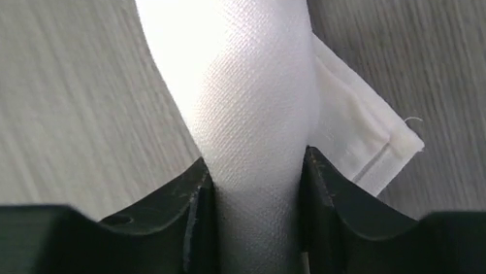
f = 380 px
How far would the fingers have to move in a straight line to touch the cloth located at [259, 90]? 5.2 cm
